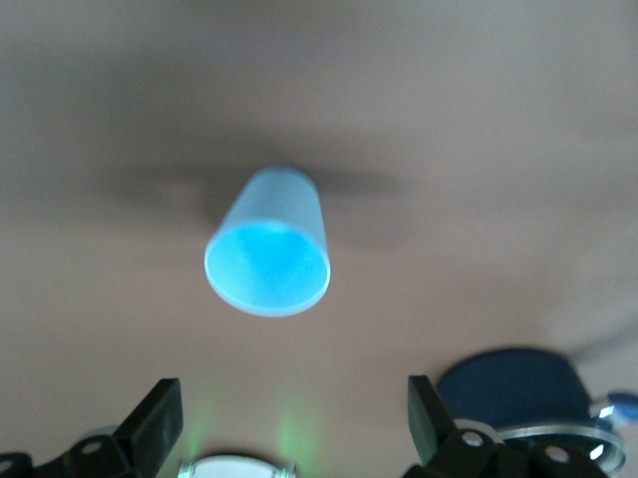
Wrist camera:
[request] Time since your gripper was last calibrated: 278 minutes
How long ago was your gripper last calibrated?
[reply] 278 minutes ago
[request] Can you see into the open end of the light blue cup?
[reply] Yes, its open end is facing the camera.
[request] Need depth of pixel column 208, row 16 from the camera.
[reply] 23.0 centimetres
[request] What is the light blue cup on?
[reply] The light blue cup is on a plain, pale greyish-beige surface.
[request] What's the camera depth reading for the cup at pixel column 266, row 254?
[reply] 30.4 centimetres
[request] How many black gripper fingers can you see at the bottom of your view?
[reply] Two
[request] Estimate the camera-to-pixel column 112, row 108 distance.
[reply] 26.8 centimetres
